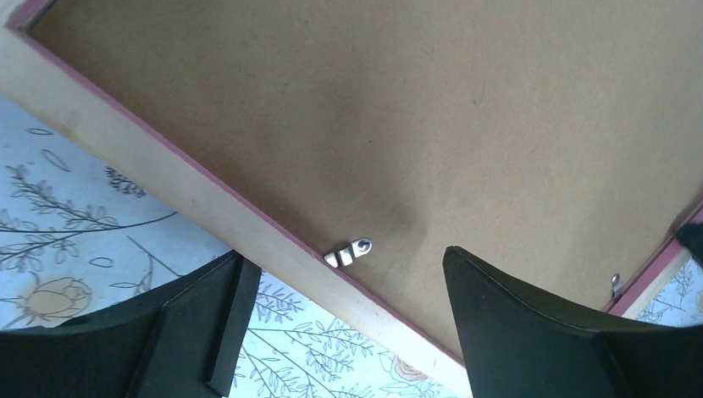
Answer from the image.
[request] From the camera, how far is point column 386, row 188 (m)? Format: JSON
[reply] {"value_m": 0.158}
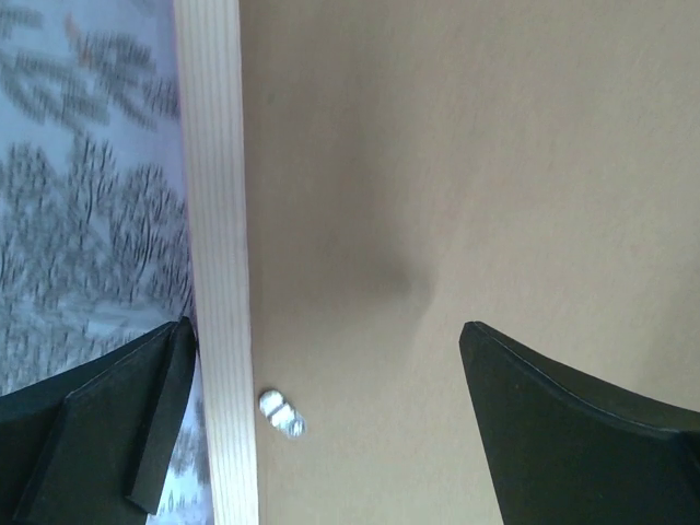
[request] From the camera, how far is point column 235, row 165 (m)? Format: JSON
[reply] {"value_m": 0.138}
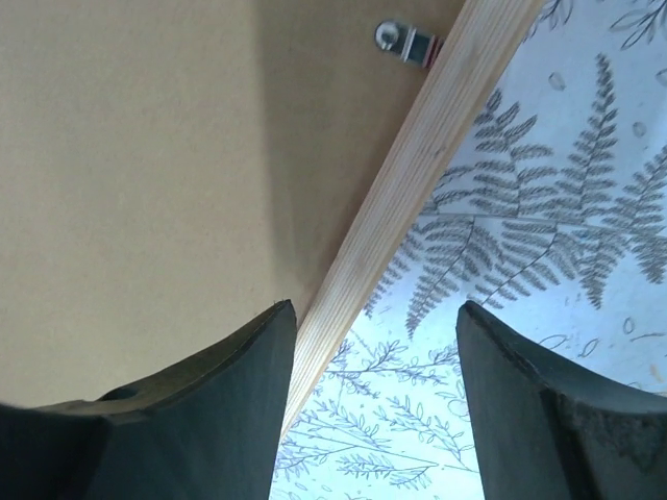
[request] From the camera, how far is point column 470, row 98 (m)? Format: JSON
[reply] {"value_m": 0.118}
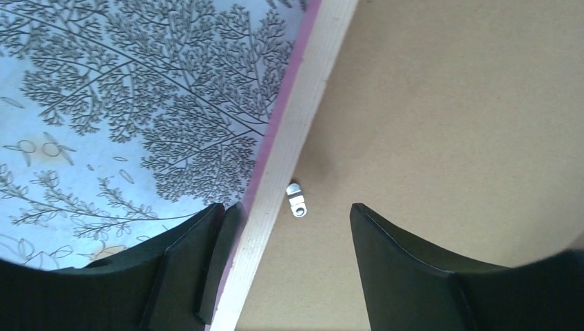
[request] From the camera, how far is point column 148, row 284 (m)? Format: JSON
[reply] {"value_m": 0.066}
